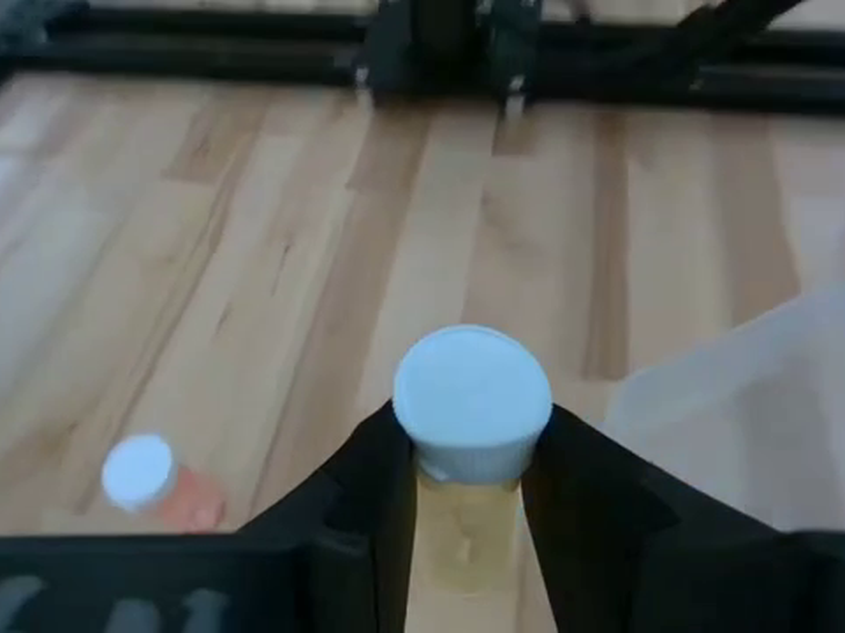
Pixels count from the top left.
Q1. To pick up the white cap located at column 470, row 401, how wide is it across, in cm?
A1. 2.5 centimetres

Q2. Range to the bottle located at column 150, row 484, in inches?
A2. 8.1 inches

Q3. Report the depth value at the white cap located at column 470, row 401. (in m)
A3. 0.090 metres

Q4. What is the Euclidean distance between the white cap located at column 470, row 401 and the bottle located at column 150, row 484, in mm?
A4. 162 millimetres

